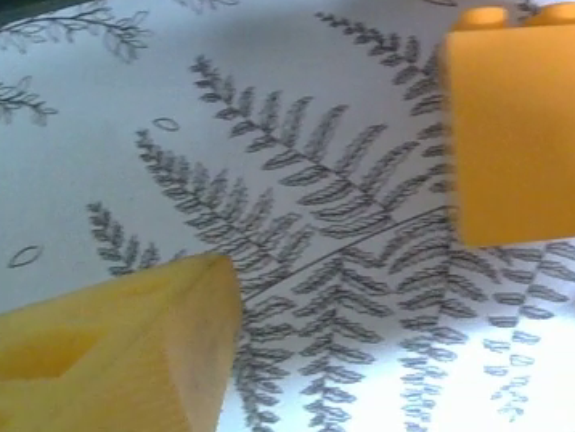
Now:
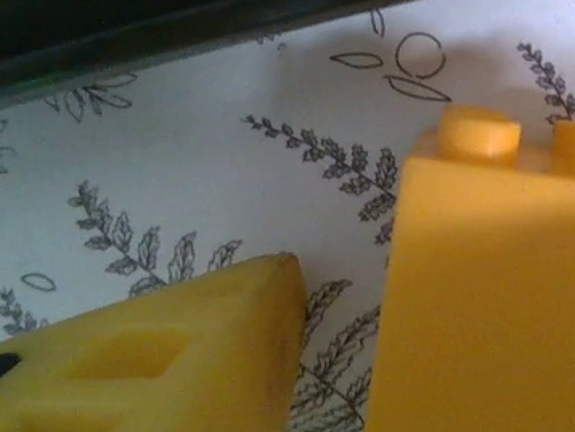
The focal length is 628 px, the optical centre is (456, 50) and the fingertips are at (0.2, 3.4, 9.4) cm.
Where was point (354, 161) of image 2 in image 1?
[391, 44]
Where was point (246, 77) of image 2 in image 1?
out of view
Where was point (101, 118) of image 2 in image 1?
[216, 11]
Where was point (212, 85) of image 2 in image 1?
out of view
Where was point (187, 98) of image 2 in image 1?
[277, 0]
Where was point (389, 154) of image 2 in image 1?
[415, 40]
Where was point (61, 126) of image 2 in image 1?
[187, 16]
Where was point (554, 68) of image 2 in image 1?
out of view
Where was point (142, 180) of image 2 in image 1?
[244, 55]
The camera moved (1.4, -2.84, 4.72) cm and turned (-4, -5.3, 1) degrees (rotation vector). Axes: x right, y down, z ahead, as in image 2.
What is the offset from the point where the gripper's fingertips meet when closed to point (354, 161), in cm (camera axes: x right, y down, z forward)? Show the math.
Same point in image 1: (391, 44)
Lens distortion: small
Corrected for the turn = (391, 44) rotated by (4, 5.3, -1) degrees = (449, 1)
Parallax in y = 1 - 161 = -160 px
Pixels from centre = 1 - 50 = -49 px
Depth = (focal length * move down - pixels from centre * move ahead) / parallax = (628 * (-2.84) - (-49) * 4.72) / (-160) = (-1783.52 - (-231.28)) / (-160) = -1552.24 / (-160) = 9.7 cm
Right of the camera = (x - centre x) * depth / focal length = (354 - 456) * 9.7 / 628 = -1.6 cm
Down from the camera = (y - centre y) * depth / focal length = (161 - 50) * 9.7 / 628 = 1.7 cm
From the fingertips = (right, down, depth) - fingertips = (-1.6, 1.7, 9.7) - (0.2, 3.4, 9.4) = (-1.8, -1.7, 0.3) cm
Between the fingers? maybe
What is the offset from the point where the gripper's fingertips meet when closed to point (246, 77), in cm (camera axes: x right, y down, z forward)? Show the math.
Same point in image 1: out of view, so can't triangulate
Depth by eye: about 9.6 cm
Right of the camera = (x - centre x) * depth / focal length = (246 - 456) * 9.6 / 628 = -3.2 cm
Down from the camera = (y - centre y) * depth / focal length = (77 - 50) * 9.6 / 628 = 0.4 cm
From the fingertips = (right, down, depth) - fingertips = (-3.2, 0.4, 9.6) - (0.2, 3.4, 9.4) = (-3.4, -3.0, 0.2) cm
Between the fingers? no
